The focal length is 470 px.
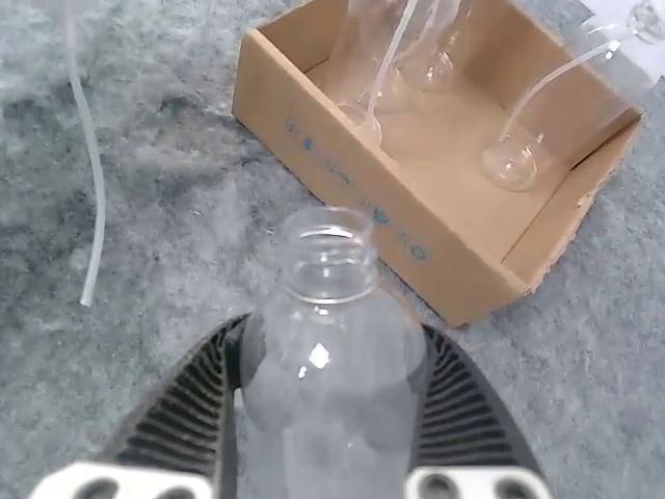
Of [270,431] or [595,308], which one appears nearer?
[270,431]

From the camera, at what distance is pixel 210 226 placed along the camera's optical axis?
0.693 ft

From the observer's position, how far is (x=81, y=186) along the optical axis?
20.2 cm

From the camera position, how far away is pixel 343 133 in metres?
0.19

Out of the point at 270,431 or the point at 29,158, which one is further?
the point at 29,158

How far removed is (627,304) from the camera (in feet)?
0.87

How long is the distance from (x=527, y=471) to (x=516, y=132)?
0.754 feet

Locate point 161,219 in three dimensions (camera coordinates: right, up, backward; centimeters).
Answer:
(-8.0, 1.3, -20.6)

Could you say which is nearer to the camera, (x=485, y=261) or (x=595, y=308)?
(x=485, y=261)

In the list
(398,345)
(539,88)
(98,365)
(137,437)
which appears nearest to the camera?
(137,437)

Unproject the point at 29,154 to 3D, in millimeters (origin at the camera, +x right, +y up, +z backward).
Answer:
(-134, 41, -201)

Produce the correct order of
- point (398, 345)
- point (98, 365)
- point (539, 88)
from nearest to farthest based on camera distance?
point (398, 345), point (98, 365), point (539, 88)

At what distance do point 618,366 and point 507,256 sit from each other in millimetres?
79

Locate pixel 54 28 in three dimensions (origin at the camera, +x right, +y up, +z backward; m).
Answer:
(-0.145, 0.111, -0.234)

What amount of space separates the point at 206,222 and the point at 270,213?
0.099 ft

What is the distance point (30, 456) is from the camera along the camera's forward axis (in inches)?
6.06

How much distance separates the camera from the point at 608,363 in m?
0.24

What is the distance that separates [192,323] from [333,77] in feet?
0.53

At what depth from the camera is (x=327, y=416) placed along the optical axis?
0.361 ft

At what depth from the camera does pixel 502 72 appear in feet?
0.96

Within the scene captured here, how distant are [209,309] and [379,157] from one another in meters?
0.09

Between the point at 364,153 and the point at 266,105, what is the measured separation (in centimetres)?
5.7

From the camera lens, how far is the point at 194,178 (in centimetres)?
22.0
